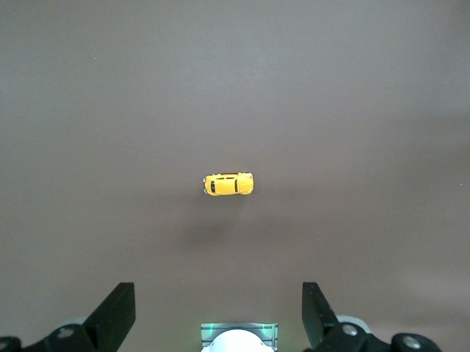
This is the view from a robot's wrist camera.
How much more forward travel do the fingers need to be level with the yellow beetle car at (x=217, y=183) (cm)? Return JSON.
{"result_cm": 44.2}
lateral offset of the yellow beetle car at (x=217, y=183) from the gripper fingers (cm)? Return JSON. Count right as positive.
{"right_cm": -3.2}
